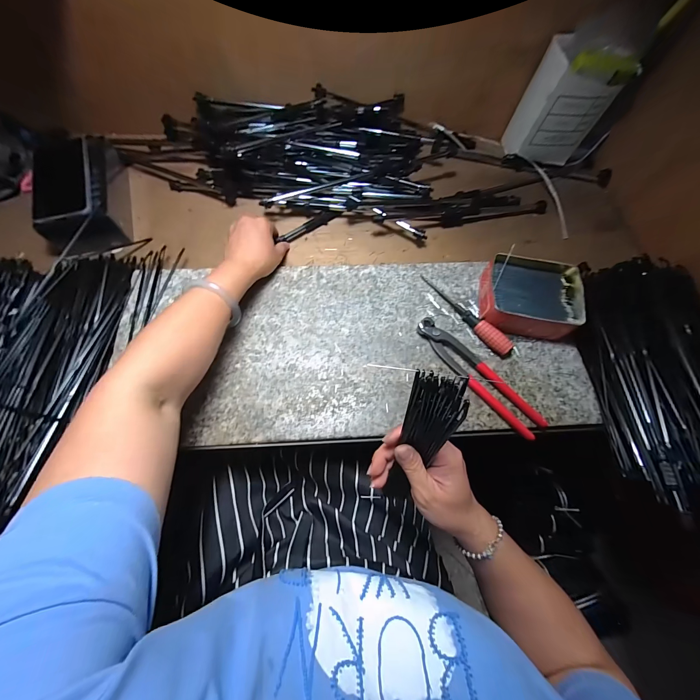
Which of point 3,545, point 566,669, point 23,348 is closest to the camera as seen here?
point 3,545

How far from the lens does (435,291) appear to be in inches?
17.73

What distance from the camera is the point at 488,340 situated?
0.41 meters

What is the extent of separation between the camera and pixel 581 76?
45.3 cm

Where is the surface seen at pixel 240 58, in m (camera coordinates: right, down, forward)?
(-0.182, -0.483, 0.496)

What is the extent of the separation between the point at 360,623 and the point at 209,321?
11.95 inches

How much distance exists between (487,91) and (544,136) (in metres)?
0.14

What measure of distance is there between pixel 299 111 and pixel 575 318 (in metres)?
0.56

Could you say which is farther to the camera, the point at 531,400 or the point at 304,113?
the point at 304,113

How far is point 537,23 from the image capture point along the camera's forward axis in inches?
18.55

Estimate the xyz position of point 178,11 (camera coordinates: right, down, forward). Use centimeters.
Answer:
(-25.6, -50.5, 44.5)

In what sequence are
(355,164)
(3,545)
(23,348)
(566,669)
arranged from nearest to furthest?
(3,545), (566,669), (23,348), (355,164)

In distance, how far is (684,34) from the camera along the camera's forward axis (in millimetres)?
440

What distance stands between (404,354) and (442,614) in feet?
0.88

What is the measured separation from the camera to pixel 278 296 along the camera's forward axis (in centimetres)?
43.9

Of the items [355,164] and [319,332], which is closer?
[319,332]

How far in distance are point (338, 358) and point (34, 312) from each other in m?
0.40

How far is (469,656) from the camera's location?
213mm

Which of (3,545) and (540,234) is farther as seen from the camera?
(540,234)

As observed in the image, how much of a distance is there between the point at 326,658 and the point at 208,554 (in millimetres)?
251

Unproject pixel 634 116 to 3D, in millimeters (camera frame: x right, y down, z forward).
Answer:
(511, -419, 537)

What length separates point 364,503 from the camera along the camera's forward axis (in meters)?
0.46

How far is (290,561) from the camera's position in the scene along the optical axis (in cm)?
37.0
